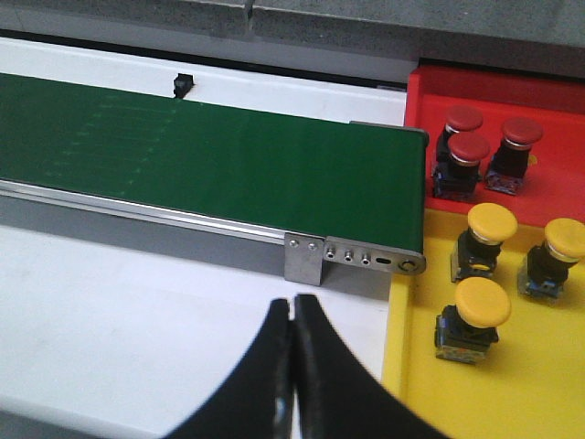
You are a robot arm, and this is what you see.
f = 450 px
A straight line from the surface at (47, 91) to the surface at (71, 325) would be 261mm long.
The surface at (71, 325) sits 387mm from the camera.
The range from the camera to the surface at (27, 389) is 351mm.
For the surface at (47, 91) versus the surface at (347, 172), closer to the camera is the surface at (347, 172).
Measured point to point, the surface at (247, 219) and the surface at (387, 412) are 312mm apart.
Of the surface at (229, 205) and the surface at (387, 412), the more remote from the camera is the surface at (229, 205).
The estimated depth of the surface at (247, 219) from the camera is 373mm.
